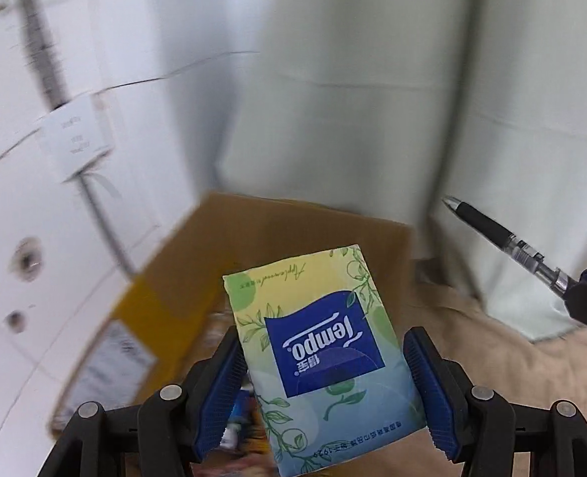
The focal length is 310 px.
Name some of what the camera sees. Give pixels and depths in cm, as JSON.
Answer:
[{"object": "beige-covered counter", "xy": [496, 351], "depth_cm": 32.3}, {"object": "open cardboard box", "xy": [172, 296], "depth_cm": 30.2}, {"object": "pale curtain", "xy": [371, 77], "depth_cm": 20.1}, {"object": "white shipping label", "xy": [117, 361], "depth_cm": 23.4}, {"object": "paper notice", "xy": [74, 137], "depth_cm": 28.7}, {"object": "Tempo tissue pack", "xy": [321, 366], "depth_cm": 8.4}]

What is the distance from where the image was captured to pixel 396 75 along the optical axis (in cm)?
19.7

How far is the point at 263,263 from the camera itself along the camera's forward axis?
1.319 feet

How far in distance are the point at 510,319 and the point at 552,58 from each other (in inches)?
13.71

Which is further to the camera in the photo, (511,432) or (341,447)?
(341,447)

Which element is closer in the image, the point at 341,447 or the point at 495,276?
the point at 341,447

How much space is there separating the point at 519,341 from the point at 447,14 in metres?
0.400

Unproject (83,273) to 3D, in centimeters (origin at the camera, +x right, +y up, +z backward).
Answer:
(-29.3, -4.5, -35.2)

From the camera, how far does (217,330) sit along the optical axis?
0.377 meters

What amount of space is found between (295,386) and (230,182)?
0.298 meters

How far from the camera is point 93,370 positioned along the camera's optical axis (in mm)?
209

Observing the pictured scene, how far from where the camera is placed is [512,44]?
15.1 cm

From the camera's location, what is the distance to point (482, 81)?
0.616 feet

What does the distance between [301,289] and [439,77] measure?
0.659ft

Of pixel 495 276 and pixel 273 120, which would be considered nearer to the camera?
pixel 273 120

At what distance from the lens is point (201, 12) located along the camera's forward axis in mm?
262

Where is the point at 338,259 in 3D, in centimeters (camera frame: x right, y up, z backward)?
(1.6, -0.7, -10.6)

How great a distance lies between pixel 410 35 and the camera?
0.565ft
